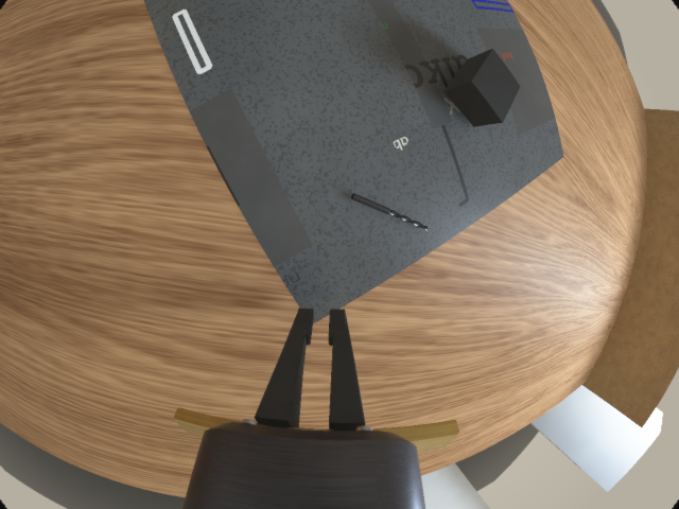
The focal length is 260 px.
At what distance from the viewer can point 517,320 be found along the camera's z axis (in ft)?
0.717

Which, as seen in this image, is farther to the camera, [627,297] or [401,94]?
[627,297]

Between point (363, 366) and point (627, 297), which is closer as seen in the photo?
point (363, 366)

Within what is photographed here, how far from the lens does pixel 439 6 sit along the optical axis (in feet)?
0.377

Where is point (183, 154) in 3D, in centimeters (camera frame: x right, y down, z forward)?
(-7.7, -4.9, 10.6)

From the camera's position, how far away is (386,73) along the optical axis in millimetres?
122

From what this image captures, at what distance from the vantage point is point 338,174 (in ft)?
0.431

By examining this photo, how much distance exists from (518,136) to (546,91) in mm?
85

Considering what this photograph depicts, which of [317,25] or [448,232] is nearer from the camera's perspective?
[317,25]

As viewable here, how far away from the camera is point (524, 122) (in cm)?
15.9

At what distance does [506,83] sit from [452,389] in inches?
10.27

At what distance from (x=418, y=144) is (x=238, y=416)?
0.219 metres

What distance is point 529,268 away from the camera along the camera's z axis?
20.3 cm

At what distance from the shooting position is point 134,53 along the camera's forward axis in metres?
0.079

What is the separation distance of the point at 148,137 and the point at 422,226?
16.1 cm

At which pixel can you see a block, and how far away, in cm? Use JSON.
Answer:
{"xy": [483, 89], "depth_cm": 11.3}

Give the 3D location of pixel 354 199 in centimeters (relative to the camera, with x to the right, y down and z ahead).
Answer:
(0.8, -2.9, 13.4)

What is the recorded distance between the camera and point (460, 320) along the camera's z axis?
18.8cm
